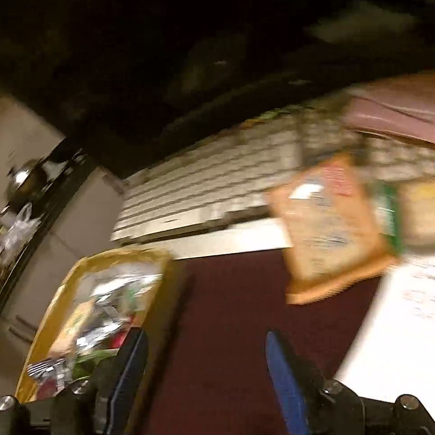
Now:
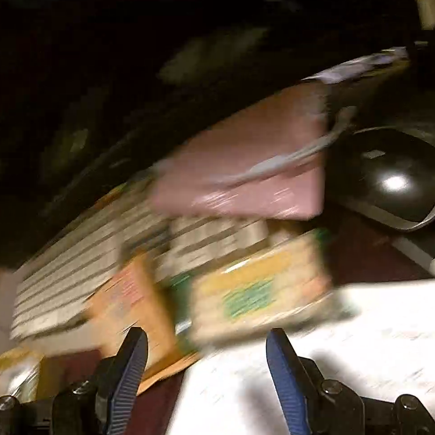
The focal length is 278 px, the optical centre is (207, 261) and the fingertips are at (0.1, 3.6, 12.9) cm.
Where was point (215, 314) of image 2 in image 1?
[429, 216]
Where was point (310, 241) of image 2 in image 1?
out of view
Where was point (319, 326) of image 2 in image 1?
out of view
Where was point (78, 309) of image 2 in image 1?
[242, 206]
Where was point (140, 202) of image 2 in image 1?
[322, 120]
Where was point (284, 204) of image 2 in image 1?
out of view
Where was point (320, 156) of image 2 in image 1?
out of view
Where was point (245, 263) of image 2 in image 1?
out of view
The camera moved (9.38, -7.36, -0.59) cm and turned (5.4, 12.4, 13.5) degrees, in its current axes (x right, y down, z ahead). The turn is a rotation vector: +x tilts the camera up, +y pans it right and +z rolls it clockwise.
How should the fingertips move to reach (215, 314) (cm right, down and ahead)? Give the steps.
Same point in image 1: (429, 216)
Lens distortion: too large to triangulate
Depth by eye ≈ 16.2 cm
Right of the camera = (x − centre x) × depth / focal length = (215 − 207) × 16.2 / 278 = 0.5 cm
Down from the camera = (y − centre y) × depth / focal length = (314 − 261) × 16.2 / 278 = 3.1 cm
From the fingertips = (right, down, depth) − fingertips = (0.5, 3.1, 16.2) − (0.1, 3.6, 12.9) = (0.4, -0.5, 3.3) cm
Between the fingers? no
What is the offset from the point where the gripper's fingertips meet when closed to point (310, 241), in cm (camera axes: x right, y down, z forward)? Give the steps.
Same point in image 1: out of view, so can't triangulate
Depth by eye ≈ 14.6 cm
Right of the camera ≈ 5.7 cm
Down from the camera ≈ -1.2 cm
From the fingertips = (right, down, depth) − fingertips = (5.7, -1.2, 14.6) − (0.1, 3.6, 12.9) = (5.6, -4.8, 1.7) cm
Between the fingers? no
